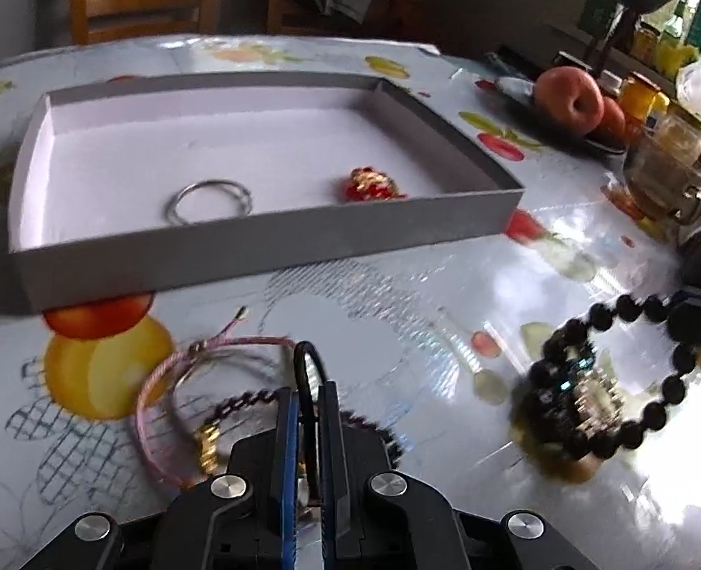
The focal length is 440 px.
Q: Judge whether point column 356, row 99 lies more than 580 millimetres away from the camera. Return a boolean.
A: False
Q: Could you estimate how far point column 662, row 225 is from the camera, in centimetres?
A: 40.9 centimetres.
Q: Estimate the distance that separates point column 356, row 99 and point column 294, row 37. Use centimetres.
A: 25.2 centimetres.
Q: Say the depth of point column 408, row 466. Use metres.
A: 0.157 metres.
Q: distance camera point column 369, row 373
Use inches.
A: 7.3 inches.
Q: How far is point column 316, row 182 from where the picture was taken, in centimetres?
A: 27.8 centimetres.
